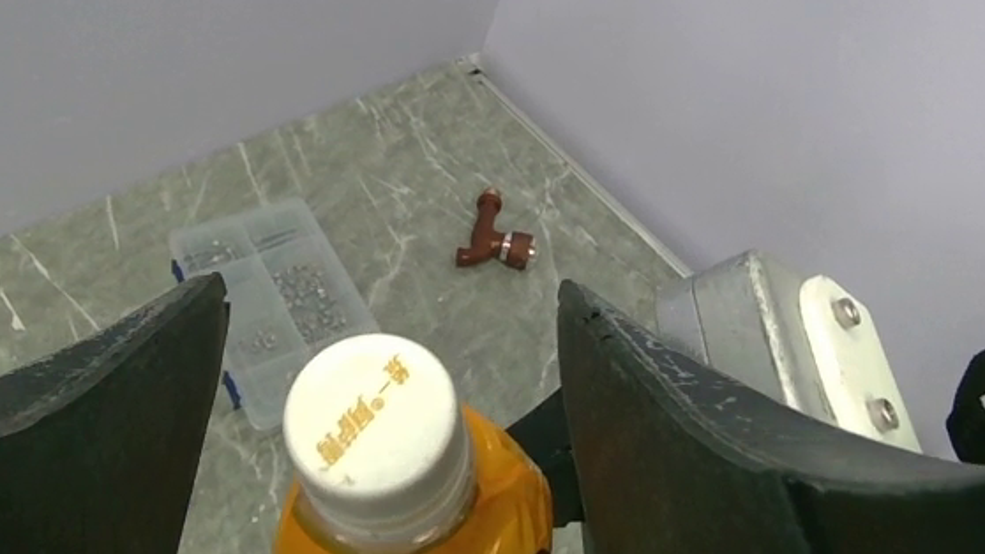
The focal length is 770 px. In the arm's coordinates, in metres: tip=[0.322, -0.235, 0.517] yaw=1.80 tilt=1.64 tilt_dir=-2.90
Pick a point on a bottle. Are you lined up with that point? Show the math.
Bottle: pixel (415, 526)
Going straight down, the gripper lands: below the image
Gap right in the image: about 0.008 m
Gap up in the image: about -0.040 m (measured in the arm's xy plane; from this camera angle, the point appears above the landing spot)
Image right, in the arm's axes = (cos(yaw), sin(yaw)) = (cos(1.80), sin(1.80)) = (-0.227, 0.974)
Image up, in the arm's axes = (-sin(yaw), cos(yaw)) = (-0.974, -0.227)
Move = gap right * image right + gap up * image up = 0.008 * (-0.227, 0.974) + (-0.040) * (-0.974, -0.227) = (0.037, 0.017) m
Target = tip + move = (0.322, -0.235) + (0.037, 0.017) = (0.359, -0.218) m
Distance to move = sqrt(0.037^2 + 0.017^2) = 0.041 m
Lined up (within 0.02 m)? 0.041 >= 0.02, so no
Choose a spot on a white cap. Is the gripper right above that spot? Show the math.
White cap: pixel (375, 426)
Going straight down, the gripper lands: below the image
Gap right in the image: about -0.003 m
Gap up in the image: about -0.030 m (measured in the arm's xy plane; from this camera angle, the point appears above the landing spot)
Image right, in the arm's axes = (cos(yaw), sin(yaw)) = (cos(1.80), sin(1.80)) = (-0.227, 0.974)
Image up, in the arm's axes = (-sin(yaw), cos(yaw)) = (-0.974, -0.227)
Move = gap right * image right + gap up * image up = -0.003 * (-0.227, 0.974) + (-0.030) * (-0.974, -0.227) = (0.030, 0.004) m
Target = tip + move = (0.322, -0.235) + (0.030, 0.004) = (0.352, -0.231) m
Distance to move = sqrt(0.030^2 + 0.004^2) = 0.030 m
Lined up (within 0.02 m)? 0.030 >= 0.02, so no
